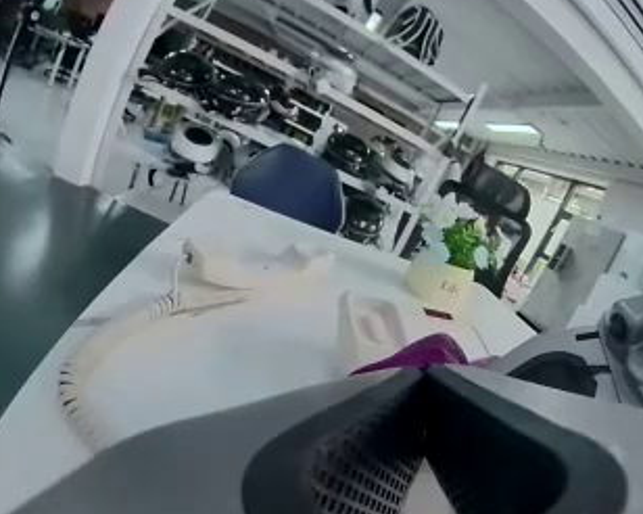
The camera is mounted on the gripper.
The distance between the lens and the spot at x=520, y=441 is 0.06 meters.
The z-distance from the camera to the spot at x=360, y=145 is 1.99 meters.
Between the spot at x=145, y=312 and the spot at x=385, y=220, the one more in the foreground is the spot at x=145, y=312.
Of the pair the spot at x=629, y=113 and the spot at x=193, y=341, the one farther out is the spot at x=629, y=113.
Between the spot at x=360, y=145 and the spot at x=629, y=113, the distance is 2.28 meters.
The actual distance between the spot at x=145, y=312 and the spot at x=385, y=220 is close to 2.01 meters.
